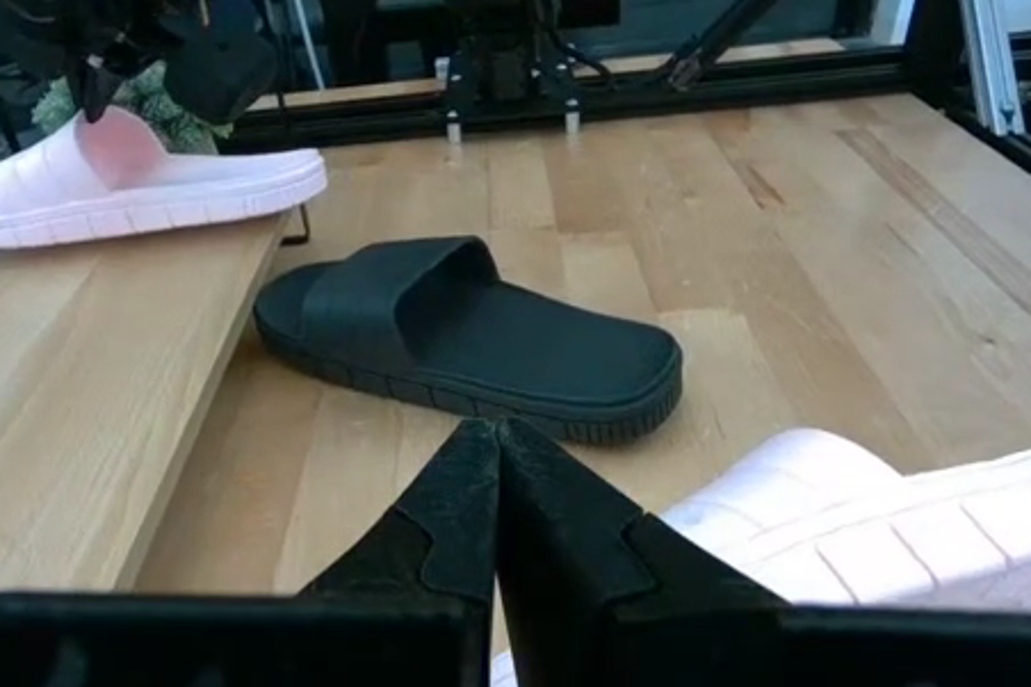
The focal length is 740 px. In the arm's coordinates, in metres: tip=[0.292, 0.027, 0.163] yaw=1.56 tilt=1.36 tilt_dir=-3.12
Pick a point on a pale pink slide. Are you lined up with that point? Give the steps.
Pale pink slide: pixel (991, 535)
Where the gripper would land, going straight down: below the picture
Error right in the picture: about 0.128 m
Error up in the picture: about 0.051 m
Picture right, in the arm's axes = (cos(yaw), sin(yaw)) = (cos(1.56), sin(1.56)) = (0.011, 1.000)
Picture up, in the arm's axes = (-sin(yaw), cos(yaw)) = (-1.000, 0.011)
Move = error right * picture right + error up * picture up = 0.128 * (0.011, 1.000) + 0.051 * (-1.000, 0.011) = (-0.050, 0.129) m
New position = tip + move = (0.292, 0.027) + (-0.050, 0.129) = (0.242, 0.156) m
Distance to move = sqrt((-0.050)^2 + 0.129^2) = 0.138 m
Lined up (within 0.02 m)? 0.138 >= 0.02, so no
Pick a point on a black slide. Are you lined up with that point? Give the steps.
Black slide: pixel (402, 322)
Where the gripper would land, going straight down: below the picture
Error right in the picture: about -0.037 m
Error up in the picture: about 0.226 m
Picture right, in the arm's axes = (cos(yaw), sin(yaw)) = (cos(1.56), sin(1.56)) = (0.011, 1.000)
Picture up, in the arm's axes = (-sin(yaw), cos(yaw)) = (-1.000, 0.011)
Move = error right * picture right + error up * picture up = -0.037 * (0.011, 1.000) + 0.226 * (-1.000, 0.011) = (-0.226, -0.035) m
New position = tip + move = (0.292, 0.027) + (-0.226, -0.035) = (0.066, -0.008) m
Distance to move = sqrt((-0.226)^2 + (-0.035)^2) = 0.229 m
Lined up (within 0.02 m)? 0.229 >= 0.02, so no
